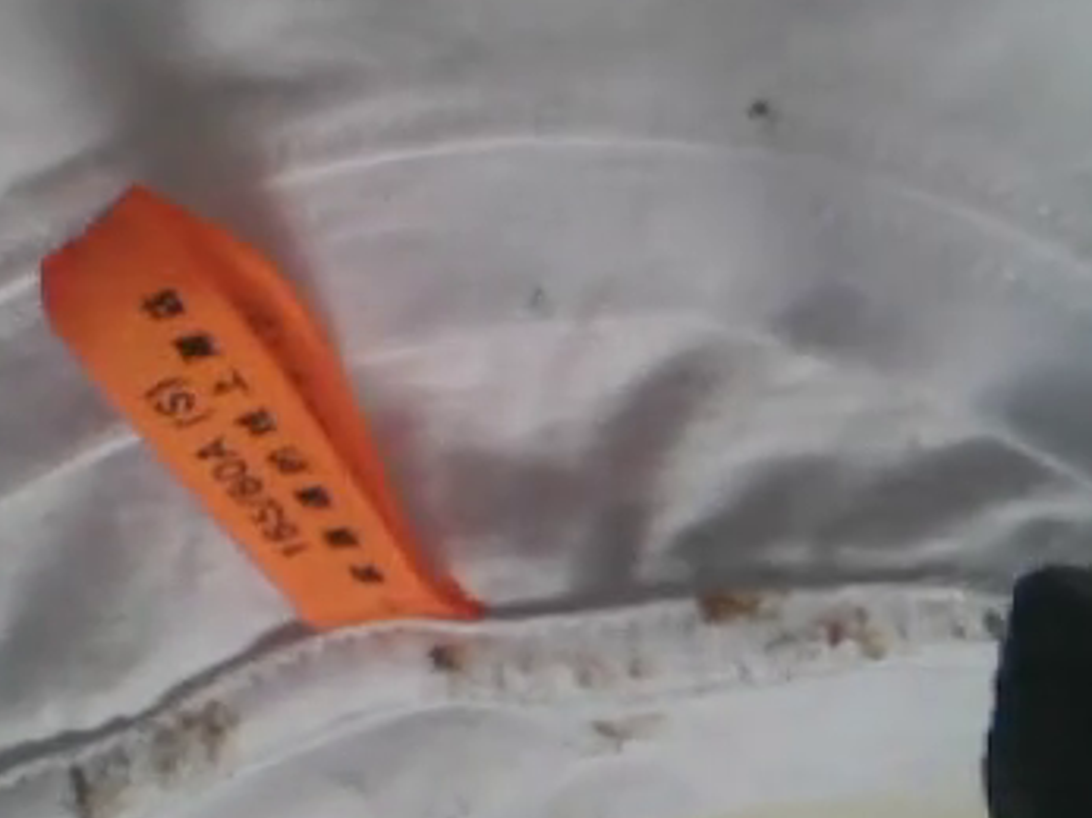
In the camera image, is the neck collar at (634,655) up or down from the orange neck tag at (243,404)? down
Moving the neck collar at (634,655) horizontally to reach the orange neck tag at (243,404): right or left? left
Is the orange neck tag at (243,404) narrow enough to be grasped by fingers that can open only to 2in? yes
